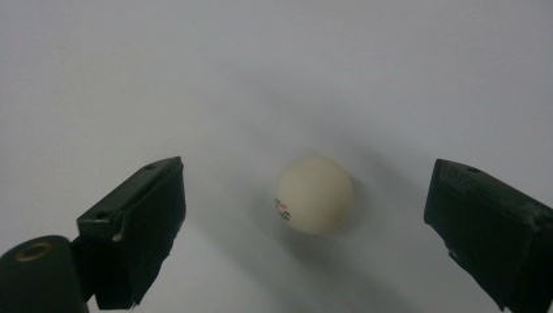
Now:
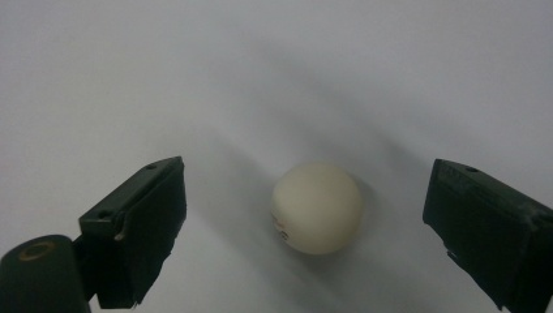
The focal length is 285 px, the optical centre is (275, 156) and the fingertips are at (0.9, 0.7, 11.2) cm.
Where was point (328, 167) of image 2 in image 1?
[323, 160]
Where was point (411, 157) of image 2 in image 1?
[405, 157]
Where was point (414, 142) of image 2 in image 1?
[405, 144]
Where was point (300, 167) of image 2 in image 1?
[298, 161]
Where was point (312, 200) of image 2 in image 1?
[310, 185]
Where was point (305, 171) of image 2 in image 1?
[304, 163]
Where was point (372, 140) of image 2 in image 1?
[366, 141]
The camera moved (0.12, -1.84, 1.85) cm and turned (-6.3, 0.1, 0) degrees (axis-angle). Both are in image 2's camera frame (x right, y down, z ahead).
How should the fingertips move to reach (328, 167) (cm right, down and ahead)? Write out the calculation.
Same point in image 1: (323, 160)
Lens distortion: small
Corrected for the turn = (323, 160) rotated by (6.3, -0.1, 0) degrees = (323, 129)
Shift in y = 129 - 167 = -38 px
Pixels from centre = 129 - 156 = -27 px
Depth = (focal length * move down - pixels from centre * move ahead) / shift = (285 * (-1.84) - (-27) * 1.85) / (-38) = (-524.4 - (-49.95)) / (-38) = -474.45 / (-38) = 12.5 cm
Right of the camera = (x - centre x) * depth / focal length = (328 - 275) * 12.5 / 285 = 2.3 cm
Down from the camera = (y - centre y) * depth / focal length = (167 - 156) * 12.5 / 285 = 0.5 cm
Offset = (right, down, depth) - fingertips = (2.3, 0.5, 12.5) - (0.9, 0.7, 11.2) = (1.4, -0.2, 1.3) cm
Is that point where the fingertips would close? maybe
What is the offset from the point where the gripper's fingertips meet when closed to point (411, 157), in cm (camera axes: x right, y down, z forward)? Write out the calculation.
Same point in image 1: (405, 157)
Lens distortion: small
Corrected for the turn = (405, 157) rotated by (6.3, -0.1, 0) degrees = (405, 126)
Shift in y = 126 - 157 = -31 px
Pixels from centre = 126 - 156 = -30 px
Depth = (focal length * move down - pixels from centre * move ahead) / shift = (285 * (-1.84) - (-30) * 1.85) / (-31) = (-524.4 - (-55.5)) / (-31) = -468.9 / (-31) = 15.1 cm
Right of the camera = (x - centre x) * depth / focal length = (411 - 275) * 15.1 / 285 = 7.2 cm
Down from the camera = (y - centre y) * depth / focal length = (157 - 156) * 15.1 / 285 = 0.1 cm
Offset = (right, down, depth) - fingertips = (7.2, 0.1, 15.1) - (0.9, 0.7, 11.2) = (6.3, -0.6, 3.9) cm
Is that point where the fingertips would close? no
